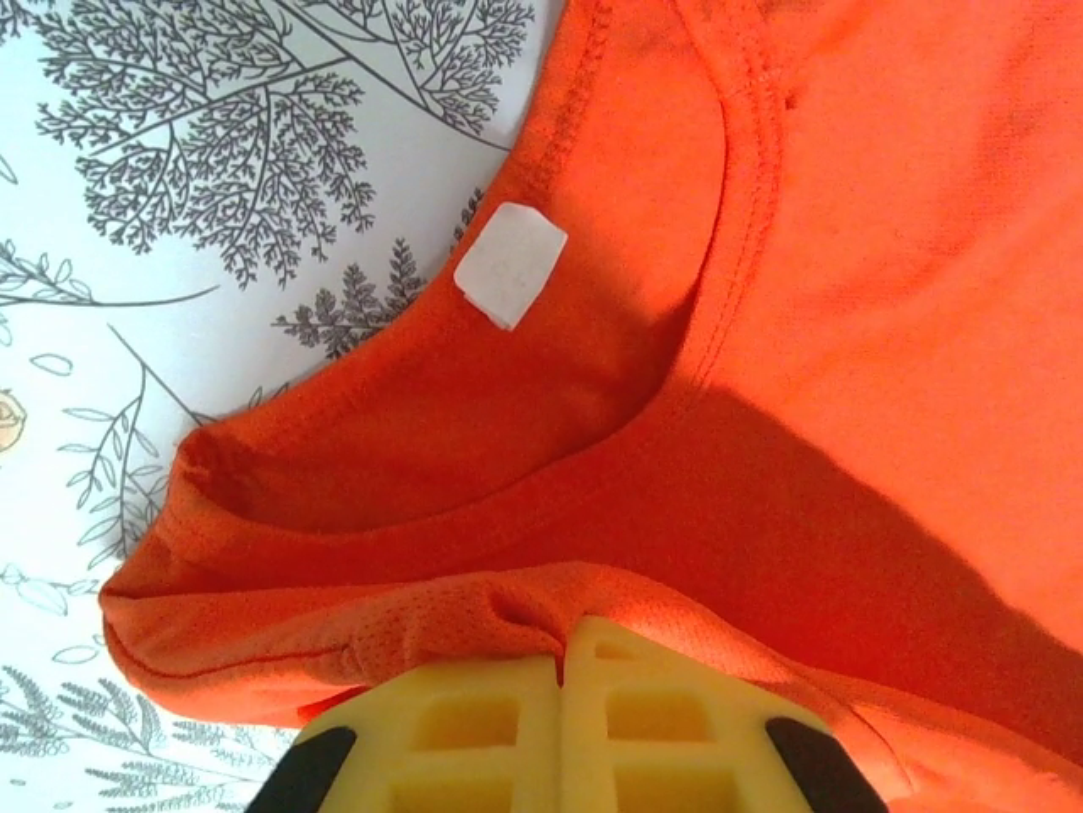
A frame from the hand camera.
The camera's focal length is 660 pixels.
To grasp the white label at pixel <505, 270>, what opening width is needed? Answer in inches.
0.7 inches
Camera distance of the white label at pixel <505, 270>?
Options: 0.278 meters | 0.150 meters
0.150 meters
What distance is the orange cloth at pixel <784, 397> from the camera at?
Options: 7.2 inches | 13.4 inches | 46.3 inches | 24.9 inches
7.2 inches
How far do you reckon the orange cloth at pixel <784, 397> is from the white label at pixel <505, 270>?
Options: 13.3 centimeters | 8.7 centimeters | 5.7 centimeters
8.7 centimeters
